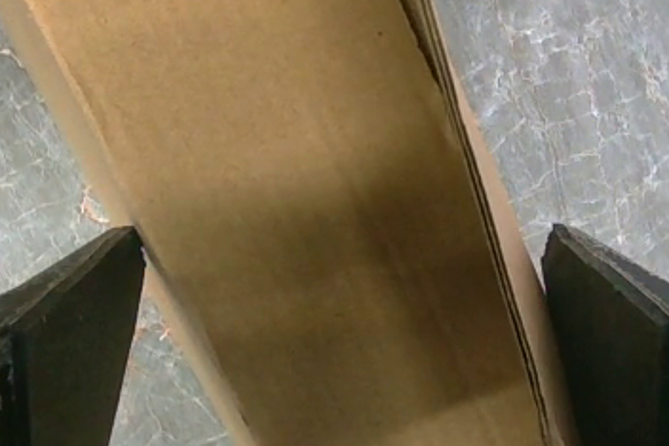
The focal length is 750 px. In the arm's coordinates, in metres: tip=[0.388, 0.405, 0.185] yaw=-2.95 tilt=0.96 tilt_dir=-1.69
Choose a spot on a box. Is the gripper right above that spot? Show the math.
Box: pixel (261, 135)
Where the gripper would land: (340, 245)
Error right in the image ~ -0.020 m
Error up in the image ~ 0.021 m
Image right, in the arm's axes = (cos(yaw), sin(yaw)) = (cos(-2.95), sin(-2.95)) = (-0.982, -0.190)
Image up, in the arm's axes = (-sin(yaw), cos(yaw)) = (0.190, -0.982)
Move = error right * image right + error up * image up = -0.020 * (-0.982, -0.190) + 0.021 * (0.190, -0.982) = (0.024, -0.017) m
Target = tip + move = (0.388, 0.405) + (0.024, -0.017) = (0.412, 0.388) m
Length of the move = sqrt(0.024**2 + (-0.017)**2) = 0.029 m
Lined up (within 0.02 m)? 0.029 >= 0.02, so no
